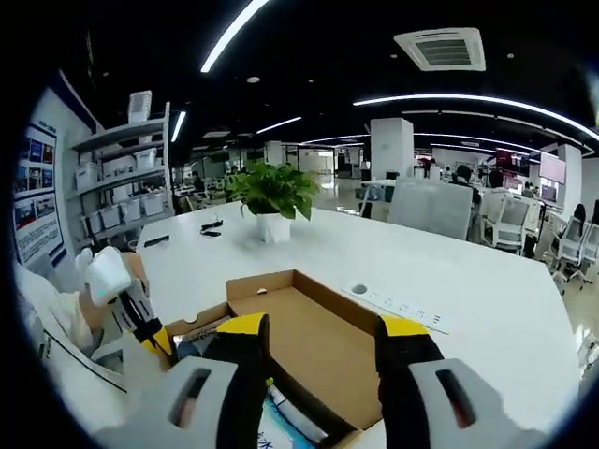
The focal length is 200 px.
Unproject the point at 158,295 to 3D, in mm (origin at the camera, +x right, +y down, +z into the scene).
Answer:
(-463, 197, 418)

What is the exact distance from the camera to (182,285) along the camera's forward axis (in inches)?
18.85

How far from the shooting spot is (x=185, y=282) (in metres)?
0.500

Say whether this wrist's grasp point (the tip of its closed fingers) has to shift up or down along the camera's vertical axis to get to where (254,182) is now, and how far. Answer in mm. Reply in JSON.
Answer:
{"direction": "up", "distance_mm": 224}

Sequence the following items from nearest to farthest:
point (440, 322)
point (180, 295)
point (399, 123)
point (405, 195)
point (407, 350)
point (407, 350) < point (440, 322) < point (180, 295) < point (405, 195) < point (399, 123)

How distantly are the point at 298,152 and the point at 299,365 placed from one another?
5.496 m

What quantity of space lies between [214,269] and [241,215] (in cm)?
71.8

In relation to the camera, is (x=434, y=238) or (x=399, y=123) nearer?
(x=434, y=238)

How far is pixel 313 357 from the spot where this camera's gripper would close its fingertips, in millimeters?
142

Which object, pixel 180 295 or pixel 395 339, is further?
pixel 180 295

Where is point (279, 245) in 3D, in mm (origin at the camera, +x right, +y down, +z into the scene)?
(-144, 68, 773)

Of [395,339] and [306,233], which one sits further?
[306,233]

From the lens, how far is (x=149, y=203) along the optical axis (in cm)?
161.2

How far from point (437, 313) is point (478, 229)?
2.389m

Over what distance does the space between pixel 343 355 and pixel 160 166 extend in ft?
7.640

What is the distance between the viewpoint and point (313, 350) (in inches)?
9.02

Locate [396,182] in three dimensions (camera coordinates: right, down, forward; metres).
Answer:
(0.458, -0.258, 1.033)

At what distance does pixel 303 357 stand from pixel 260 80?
3.575 meters

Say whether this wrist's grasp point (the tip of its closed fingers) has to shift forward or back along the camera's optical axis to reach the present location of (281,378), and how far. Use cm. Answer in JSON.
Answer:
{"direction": "forward", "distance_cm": 7.4}

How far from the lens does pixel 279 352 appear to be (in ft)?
0.703

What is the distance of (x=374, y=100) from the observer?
320.7 cm

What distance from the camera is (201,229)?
978 mm

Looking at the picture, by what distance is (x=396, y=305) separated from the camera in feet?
1.339

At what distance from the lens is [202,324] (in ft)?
0.891

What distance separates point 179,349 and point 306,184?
653 millimetres

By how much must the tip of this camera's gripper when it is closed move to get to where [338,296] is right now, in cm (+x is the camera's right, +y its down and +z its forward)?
(2.8, 6.5, 20.0)

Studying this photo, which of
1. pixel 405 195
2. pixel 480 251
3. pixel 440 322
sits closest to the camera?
pixel 440 322
